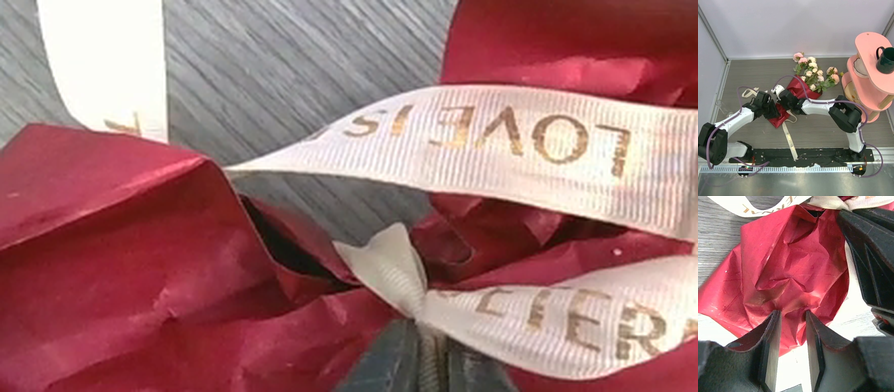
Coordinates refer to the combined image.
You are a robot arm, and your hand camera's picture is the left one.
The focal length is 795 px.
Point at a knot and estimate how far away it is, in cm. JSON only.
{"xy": [391, 265], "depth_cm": 14.1}
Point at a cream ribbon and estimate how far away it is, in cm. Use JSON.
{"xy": [612, 172], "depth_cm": 12.7}
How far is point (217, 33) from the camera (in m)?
0.174
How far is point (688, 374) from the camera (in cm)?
12.7
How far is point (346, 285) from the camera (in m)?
0.150
